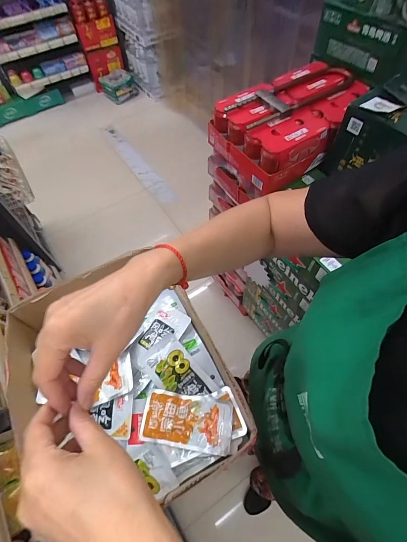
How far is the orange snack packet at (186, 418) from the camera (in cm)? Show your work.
Edges: (141, 423), (232, 423)
Actual size ≈ 12.9 cm
Size in the image = 232 − 141 = 91 px
Focal length ≈ 300 px
Depth = focal length × actual size ÷ size in the image = 300 × 12.9 ÷ 91 = 42.5 cm
